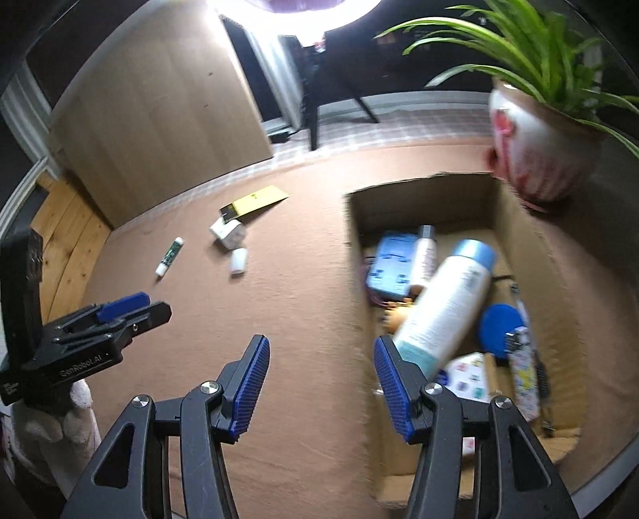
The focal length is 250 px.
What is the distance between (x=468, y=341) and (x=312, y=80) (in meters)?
0.43

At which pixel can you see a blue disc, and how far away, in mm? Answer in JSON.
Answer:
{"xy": [499, 327], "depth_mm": 167}

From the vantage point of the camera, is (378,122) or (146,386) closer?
(146,386)

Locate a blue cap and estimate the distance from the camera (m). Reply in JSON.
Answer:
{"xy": [474, 251], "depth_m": 0.189}

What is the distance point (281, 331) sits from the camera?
247 mm

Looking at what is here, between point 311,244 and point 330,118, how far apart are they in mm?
356

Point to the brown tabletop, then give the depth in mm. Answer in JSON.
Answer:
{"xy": [304, 319], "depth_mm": 247}

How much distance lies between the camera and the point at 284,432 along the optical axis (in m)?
0.20

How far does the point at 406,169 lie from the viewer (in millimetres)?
314

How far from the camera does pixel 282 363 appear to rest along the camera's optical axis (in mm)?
230

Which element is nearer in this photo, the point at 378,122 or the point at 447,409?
the point at 447,409

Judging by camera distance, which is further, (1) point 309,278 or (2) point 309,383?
(1) point 309,278

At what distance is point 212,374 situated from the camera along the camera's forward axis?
0.797ft

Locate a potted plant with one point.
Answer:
(539, 151)

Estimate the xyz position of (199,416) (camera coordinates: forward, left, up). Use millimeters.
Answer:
(59, 37, -42)

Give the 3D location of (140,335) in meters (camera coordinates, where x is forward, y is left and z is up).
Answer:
(0.305, 0.283, -0.092)

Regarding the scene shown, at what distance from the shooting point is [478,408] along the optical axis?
6.6 centimetres

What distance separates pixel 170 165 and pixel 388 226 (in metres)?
0.47

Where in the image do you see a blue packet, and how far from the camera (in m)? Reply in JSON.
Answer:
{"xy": [389, 263], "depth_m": 0.231}

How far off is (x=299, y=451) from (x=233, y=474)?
0.08 m

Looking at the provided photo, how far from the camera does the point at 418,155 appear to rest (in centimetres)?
32.6

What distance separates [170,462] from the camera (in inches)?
7.67
